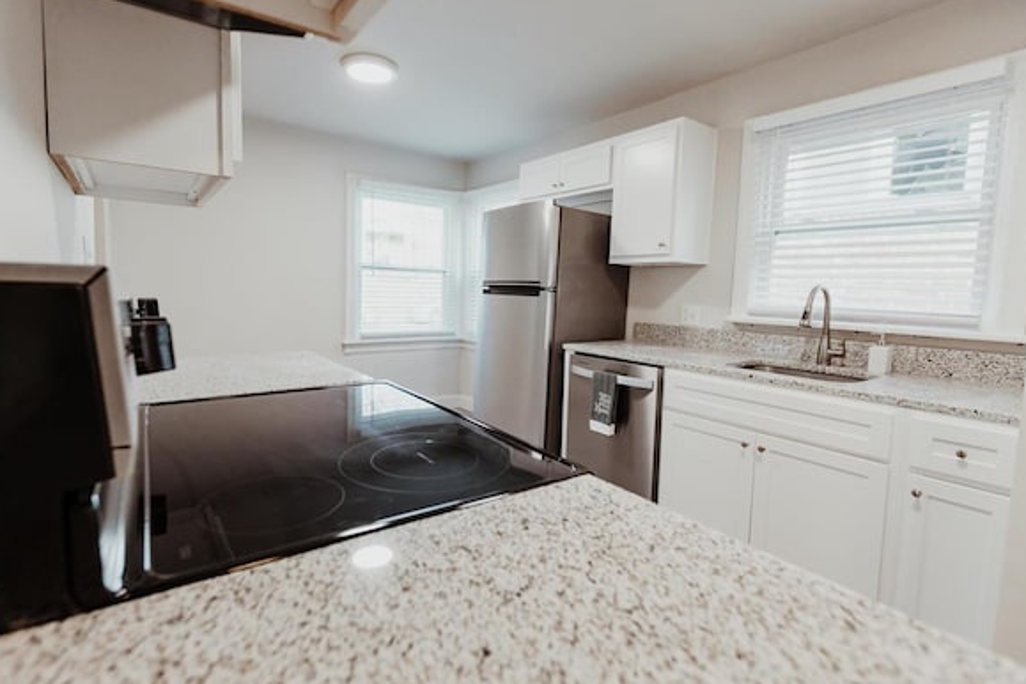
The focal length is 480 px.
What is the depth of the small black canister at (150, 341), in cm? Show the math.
Edge pixels: (145, 298), (154, 373)
Actual span ≈ 10.6 cm
Span in pixels = √((154 - 145)² + (373 - 298)²) = 76 px
Distance from the camera = focal length · actual span / span in pixels = 480 · 10.6 / 76 = 66.9 cm
